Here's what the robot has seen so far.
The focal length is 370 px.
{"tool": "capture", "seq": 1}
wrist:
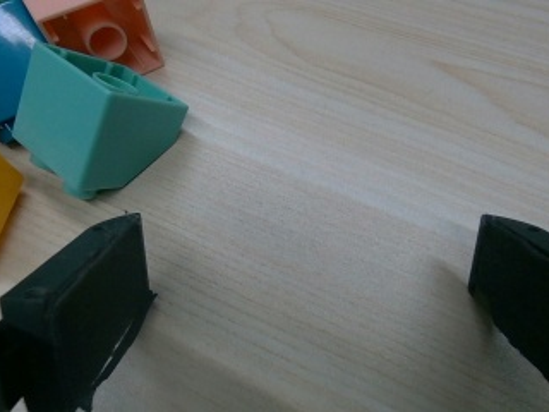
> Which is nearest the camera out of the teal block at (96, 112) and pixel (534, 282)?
pixel (534, 282)
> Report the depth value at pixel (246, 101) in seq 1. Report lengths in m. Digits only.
0.132
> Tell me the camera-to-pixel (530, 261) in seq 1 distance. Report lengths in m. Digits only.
0.069
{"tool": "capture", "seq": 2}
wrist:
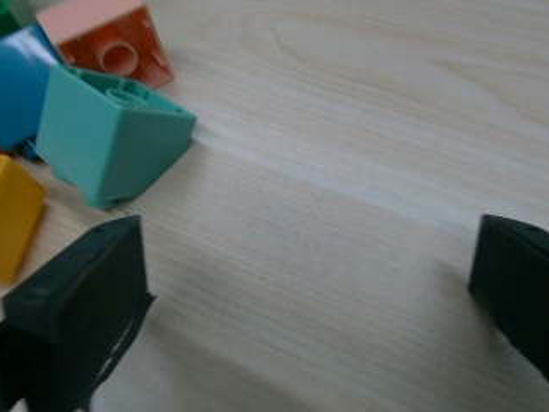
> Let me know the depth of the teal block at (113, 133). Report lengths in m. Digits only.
0.100
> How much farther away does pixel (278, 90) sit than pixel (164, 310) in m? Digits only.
0.038
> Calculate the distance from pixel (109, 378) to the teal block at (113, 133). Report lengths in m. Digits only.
0.065
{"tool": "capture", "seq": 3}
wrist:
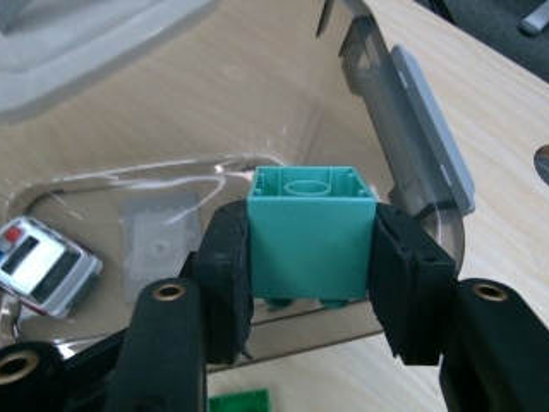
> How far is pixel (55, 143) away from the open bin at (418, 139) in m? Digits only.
0.249
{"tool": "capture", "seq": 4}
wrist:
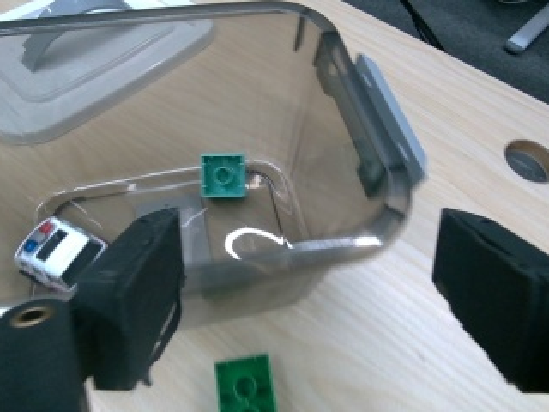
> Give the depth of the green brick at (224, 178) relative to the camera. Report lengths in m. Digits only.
0.279
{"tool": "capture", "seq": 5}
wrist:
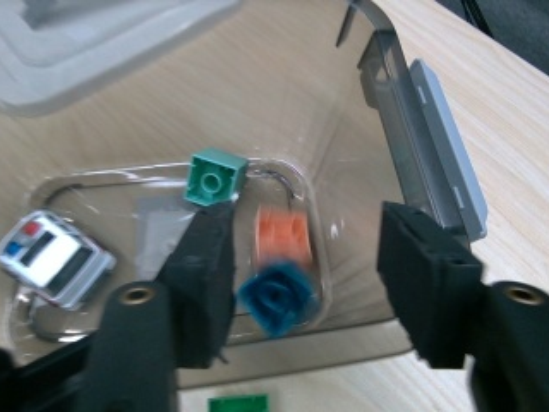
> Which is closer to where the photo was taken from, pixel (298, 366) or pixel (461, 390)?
pixel (298, 366)
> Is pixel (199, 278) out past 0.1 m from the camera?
No.
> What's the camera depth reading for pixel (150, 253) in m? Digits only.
0.242
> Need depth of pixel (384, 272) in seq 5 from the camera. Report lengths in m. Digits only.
0.094
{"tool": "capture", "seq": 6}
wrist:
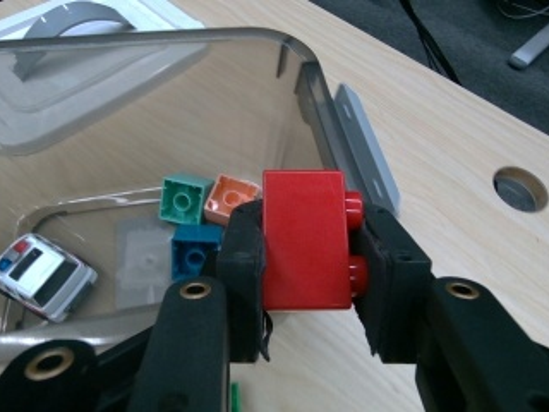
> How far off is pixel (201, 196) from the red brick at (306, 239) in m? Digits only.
0.195
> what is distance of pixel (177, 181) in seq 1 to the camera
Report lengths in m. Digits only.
0.117
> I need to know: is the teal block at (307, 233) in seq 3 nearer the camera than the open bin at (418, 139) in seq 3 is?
Yes.
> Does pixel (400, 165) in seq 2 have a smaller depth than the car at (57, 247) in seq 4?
Yes.
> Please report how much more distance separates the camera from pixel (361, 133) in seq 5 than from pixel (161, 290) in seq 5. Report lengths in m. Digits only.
0.119
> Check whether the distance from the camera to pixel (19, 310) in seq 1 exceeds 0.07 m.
No.
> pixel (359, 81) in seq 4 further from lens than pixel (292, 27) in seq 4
No.
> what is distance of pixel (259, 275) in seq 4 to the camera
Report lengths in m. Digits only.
0.134
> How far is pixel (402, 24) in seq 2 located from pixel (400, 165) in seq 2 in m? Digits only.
0.072
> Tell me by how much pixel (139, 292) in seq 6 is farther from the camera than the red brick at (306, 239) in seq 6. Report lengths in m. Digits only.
0.172
